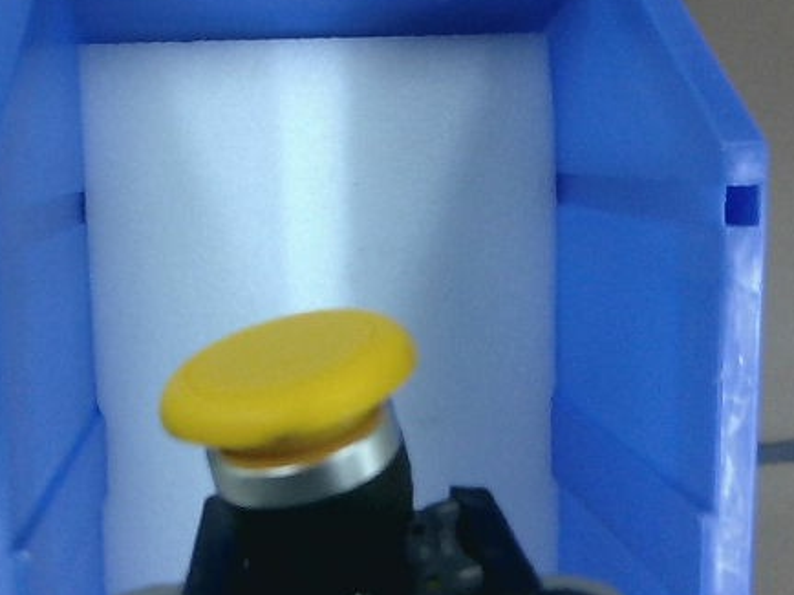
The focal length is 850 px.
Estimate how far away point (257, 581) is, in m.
0.134
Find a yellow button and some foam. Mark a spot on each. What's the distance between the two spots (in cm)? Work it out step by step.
Yellow button: at (291, 383), depth ≈ 13.7 cm
Foam: at (319, 162), depth ≈ 31.1 cm
Difference in the image plane ≈ 5.2 cm
Depth difference = 31.1 − 13.7 = 17.4 cm
Total distance = √(difference in the image plane² + depth difference²) = √(5.2² + 17.4²) = 18.2 cm
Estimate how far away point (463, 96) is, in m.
0.311
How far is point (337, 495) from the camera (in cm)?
13.4
